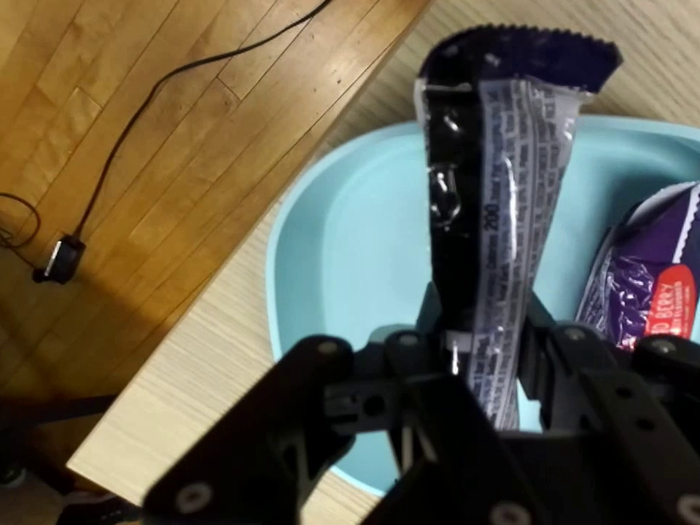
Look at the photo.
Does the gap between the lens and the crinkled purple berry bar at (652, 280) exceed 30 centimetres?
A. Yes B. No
B
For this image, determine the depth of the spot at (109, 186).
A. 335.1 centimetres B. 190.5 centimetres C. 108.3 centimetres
C
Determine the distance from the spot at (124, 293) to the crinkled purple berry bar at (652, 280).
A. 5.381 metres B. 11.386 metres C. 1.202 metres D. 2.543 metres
C
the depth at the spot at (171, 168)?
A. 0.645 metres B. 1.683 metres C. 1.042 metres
C
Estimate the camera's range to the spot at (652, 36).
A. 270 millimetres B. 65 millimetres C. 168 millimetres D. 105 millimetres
C
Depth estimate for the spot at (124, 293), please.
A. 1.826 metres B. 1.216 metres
B
